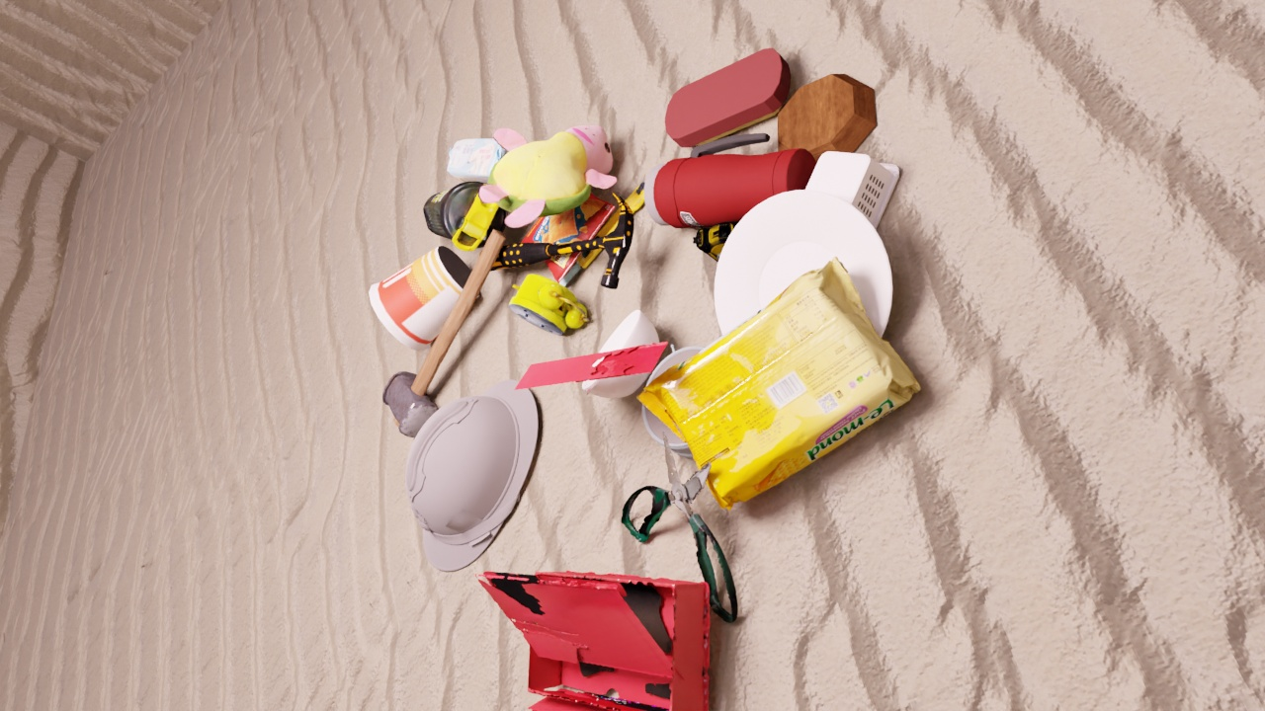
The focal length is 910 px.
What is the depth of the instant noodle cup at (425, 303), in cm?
136.2
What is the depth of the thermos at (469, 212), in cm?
135.9
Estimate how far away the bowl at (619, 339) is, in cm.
107.2
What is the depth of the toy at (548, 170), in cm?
120.2
